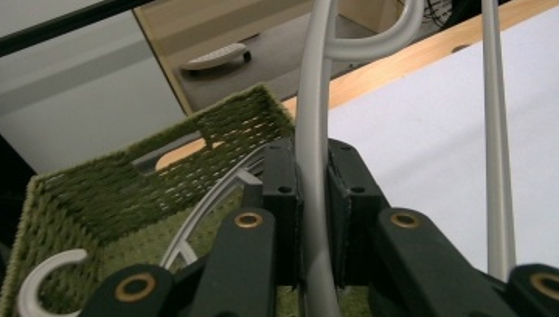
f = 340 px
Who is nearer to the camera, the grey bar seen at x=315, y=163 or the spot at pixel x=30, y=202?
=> The grey bar seen at x=315, y=163.
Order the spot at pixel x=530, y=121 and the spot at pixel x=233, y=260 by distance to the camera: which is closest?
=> The spot at pixel x=233, y=260.
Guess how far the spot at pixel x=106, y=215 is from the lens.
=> Around 380 millimetres.
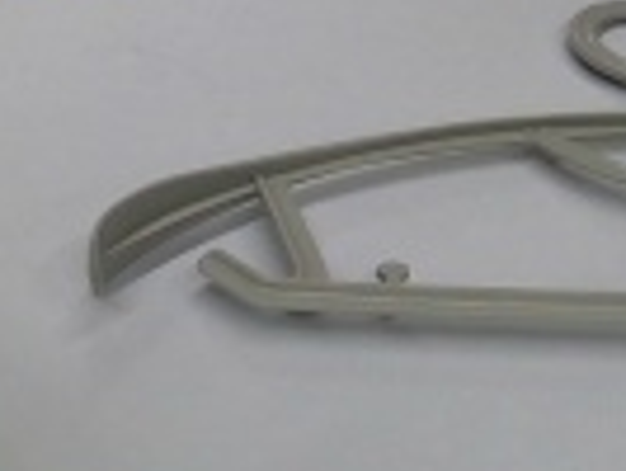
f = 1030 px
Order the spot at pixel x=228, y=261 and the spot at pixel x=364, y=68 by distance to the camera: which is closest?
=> The spot at pixel x=228, y=261.
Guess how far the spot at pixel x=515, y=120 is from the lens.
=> Around 379 millimetres.
